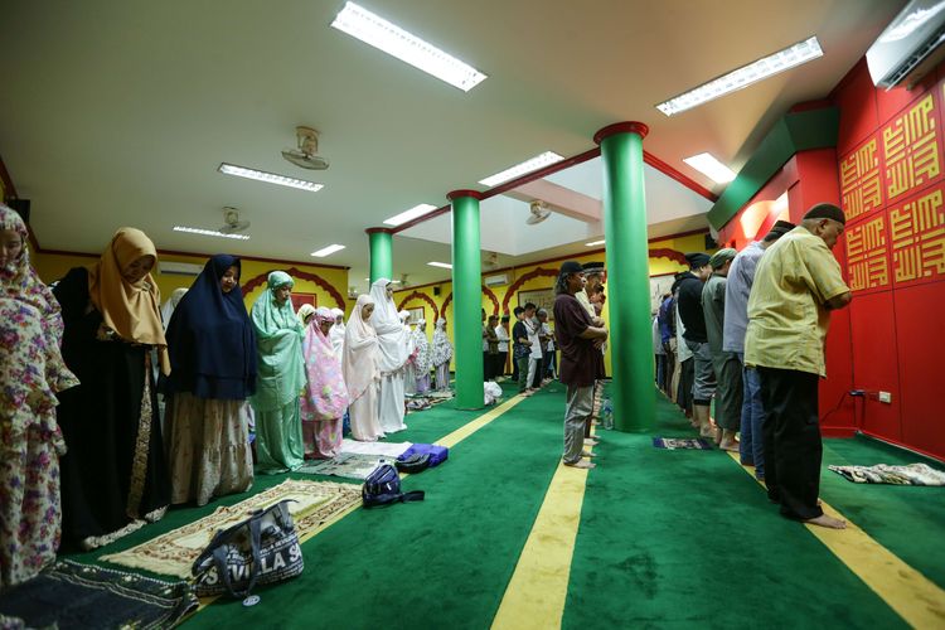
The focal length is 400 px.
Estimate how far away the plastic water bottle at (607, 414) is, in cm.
456.6
